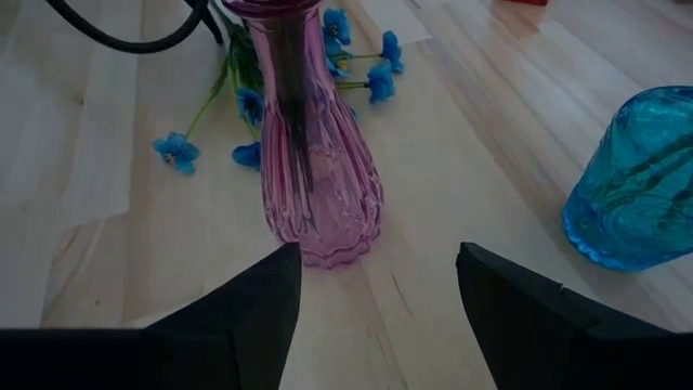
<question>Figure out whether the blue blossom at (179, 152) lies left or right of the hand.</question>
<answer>left</answer>
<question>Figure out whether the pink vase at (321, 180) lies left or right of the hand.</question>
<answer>left</answer>
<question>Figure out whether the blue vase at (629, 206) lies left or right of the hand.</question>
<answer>right</answer>
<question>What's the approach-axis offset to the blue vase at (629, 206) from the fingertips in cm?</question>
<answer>about 4.9 centimetres</answer>
